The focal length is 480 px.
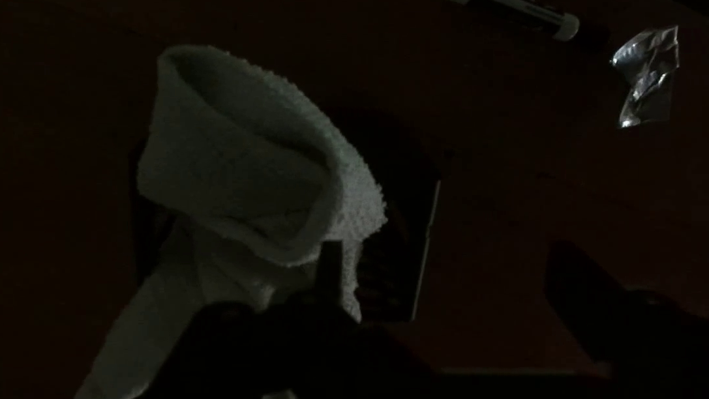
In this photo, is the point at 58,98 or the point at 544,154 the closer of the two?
the point at 58,98

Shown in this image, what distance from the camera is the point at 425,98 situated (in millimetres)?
334

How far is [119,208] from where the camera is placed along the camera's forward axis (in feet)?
1.137

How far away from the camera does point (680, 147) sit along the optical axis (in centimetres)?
36.9

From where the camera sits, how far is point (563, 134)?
14.00 inches

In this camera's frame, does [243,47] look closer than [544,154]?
Yes

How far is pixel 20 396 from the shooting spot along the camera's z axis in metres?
0.407

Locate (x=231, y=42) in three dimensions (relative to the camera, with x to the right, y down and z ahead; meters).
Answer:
(-0.079, -0.101, 0.308)

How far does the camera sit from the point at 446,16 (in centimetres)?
31.3

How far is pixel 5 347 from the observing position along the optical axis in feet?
1.265

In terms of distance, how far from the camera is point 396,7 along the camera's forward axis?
1.011ft

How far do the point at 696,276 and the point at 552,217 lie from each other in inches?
6.31

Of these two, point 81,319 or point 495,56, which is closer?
point 495,56

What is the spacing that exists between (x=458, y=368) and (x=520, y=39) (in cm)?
29.1

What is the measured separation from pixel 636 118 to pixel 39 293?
469mm

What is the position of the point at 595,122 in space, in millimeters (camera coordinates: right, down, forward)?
(179, -58, 353)

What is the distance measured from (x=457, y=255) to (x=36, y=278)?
0.325 m

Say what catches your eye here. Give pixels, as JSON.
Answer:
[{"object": "towel", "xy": [233, 162]}, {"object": "box", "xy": [422, 247]}]
